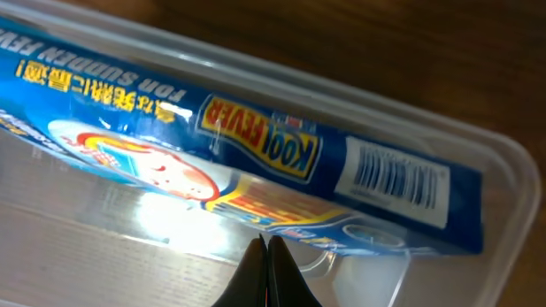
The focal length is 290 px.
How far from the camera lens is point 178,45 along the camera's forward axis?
169 millimetres

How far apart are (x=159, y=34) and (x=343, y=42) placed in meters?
0.109

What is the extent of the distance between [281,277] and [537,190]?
20.7 centimetres

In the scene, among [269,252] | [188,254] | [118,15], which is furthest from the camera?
[188,254]

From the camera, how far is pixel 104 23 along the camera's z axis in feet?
0.546

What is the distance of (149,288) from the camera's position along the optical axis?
0.199m

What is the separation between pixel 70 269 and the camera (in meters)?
0.196

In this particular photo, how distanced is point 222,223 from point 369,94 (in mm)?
125

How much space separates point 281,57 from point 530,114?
0.516ft

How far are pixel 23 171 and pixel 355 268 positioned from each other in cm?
23.1

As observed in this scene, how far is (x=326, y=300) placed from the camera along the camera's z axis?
0.201 meters

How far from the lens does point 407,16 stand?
0.168 meters

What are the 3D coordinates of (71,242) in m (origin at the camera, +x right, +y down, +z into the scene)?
(-0.139, 0.061, 0.192)

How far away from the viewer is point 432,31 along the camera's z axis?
0.556 ft

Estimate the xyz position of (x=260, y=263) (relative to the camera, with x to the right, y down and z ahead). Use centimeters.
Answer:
(-0.3, 3.0, 7.8)

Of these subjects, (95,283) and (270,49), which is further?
(95,283)

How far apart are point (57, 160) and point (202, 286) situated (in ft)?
0.418

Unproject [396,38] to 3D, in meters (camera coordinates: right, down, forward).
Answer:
(0.073, -0.068, 0.170)

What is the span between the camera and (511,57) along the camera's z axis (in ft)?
0.567

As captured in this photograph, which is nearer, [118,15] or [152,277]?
[118,15]

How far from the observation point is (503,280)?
0.200 m

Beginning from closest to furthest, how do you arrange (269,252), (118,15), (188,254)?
(269,252) < (118,15) < (188,254)

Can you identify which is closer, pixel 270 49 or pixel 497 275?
pixel 270 49
